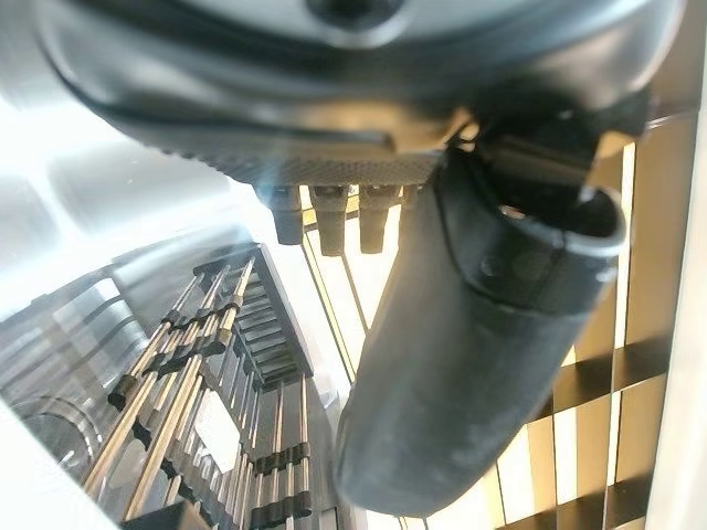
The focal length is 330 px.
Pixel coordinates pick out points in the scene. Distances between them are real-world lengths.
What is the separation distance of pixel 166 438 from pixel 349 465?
0.147 m

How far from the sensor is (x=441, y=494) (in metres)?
0.071

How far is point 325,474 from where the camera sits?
46.3 centimetres

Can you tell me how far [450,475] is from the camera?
6.8 cm

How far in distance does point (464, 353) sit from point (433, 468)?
2.8 centimetres

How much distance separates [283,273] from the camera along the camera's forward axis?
0.494 m

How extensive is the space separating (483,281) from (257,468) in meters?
0.399

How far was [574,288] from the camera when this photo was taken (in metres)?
0.050

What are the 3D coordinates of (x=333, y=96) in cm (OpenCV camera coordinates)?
(-0.5, -2.6, 4.8)

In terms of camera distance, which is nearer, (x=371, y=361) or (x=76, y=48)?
(x=76, y=48)

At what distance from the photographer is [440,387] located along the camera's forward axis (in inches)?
2.38

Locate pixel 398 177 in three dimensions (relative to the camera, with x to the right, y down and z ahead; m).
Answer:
(0.007, -0.022, 0.074)

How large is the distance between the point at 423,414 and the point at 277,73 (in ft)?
0.198

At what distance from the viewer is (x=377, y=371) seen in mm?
67

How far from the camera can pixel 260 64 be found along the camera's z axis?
4.4cm

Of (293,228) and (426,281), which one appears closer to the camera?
(426,281)

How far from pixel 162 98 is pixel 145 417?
0.236 m

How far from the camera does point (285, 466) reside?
1.189 ft

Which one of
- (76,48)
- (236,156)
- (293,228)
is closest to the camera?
(76,48)

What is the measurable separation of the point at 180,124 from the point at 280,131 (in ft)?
0.049

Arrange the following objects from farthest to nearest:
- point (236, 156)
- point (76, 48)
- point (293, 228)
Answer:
point (293, 228)
point (236, 156)
point (76, 48)

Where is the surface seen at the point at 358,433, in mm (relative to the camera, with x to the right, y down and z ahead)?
(-2, 33, 73)
